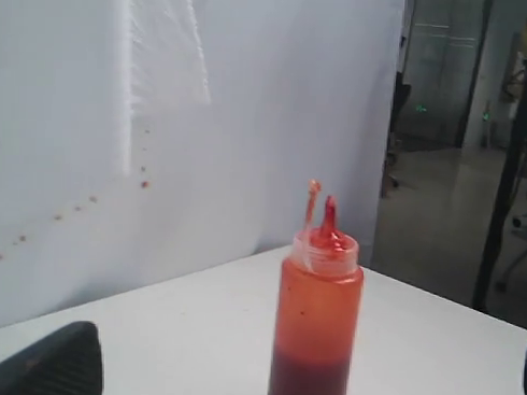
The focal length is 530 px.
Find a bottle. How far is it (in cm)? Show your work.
Location: (314, 335)
Edge pixels: (276, 308), (357, 319)
Apparent size = sqrt((357 - 276)**2 + (319 - 308)**2) = 82 px
Real size ~ 6.5 cm
Depth = focal length * real size / apparent size = 530 * 6.5 / 82 = 42.0 cm
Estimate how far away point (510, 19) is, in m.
3.935
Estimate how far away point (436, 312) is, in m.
0.717
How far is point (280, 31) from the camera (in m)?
0.710
